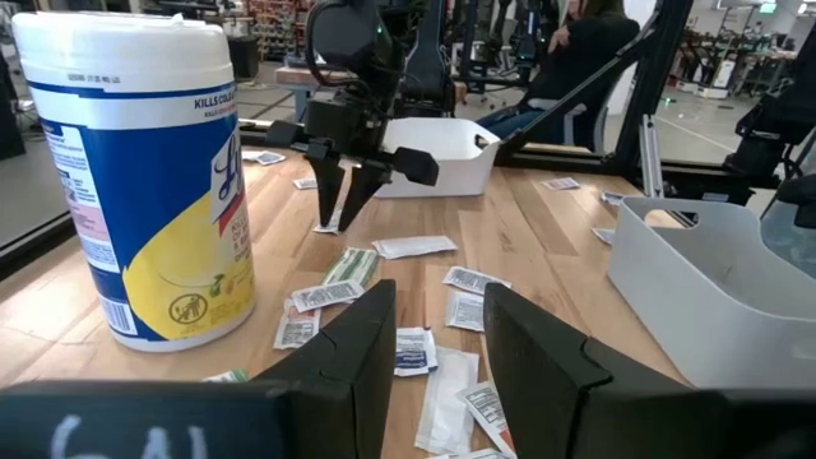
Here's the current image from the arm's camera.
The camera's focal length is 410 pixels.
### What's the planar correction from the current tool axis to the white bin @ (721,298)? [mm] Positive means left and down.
(-194, 77)

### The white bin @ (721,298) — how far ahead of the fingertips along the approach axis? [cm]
14.3

